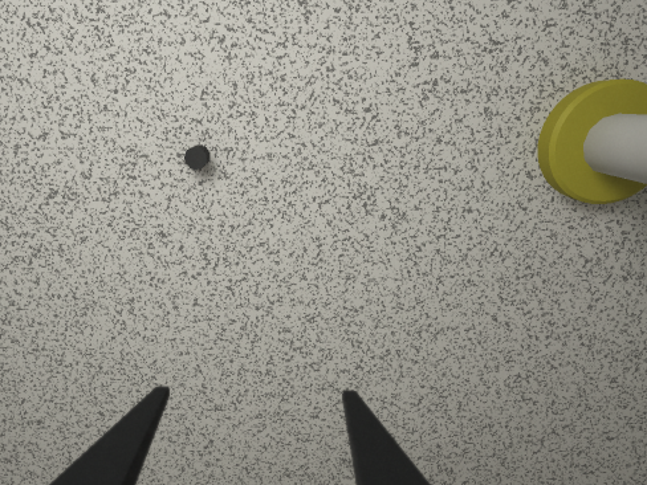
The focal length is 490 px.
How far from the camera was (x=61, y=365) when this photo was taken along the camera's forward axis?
416 mm

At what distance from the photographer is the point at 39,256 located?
0.387 m

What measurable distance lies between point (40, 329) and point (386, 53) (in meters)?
0.365

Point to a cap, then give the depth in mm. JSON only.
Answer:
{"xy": [196, 157], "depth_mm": 357}

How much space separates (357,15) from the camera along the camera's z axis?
1.172 feet

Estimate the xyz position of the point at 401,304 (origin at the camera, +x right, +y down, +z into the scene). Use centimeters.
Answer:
(6.6, 5.3, 42.3)

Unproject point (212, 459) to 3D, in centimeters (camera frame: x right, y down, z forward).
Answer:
(-10.6, 20.8, 45.4)

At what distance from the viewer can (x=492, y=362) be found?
0.444 meters

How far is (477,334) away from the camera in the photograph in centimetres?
43.6

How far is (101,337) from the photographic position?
411 mm

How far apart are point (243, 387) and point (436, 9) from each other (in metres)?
0.343

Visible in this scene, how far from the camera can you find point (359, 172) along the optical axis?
0.389 metres

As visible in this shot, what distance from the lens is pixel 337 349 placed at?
430 mm

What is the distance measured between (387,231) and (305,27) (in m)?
0.167
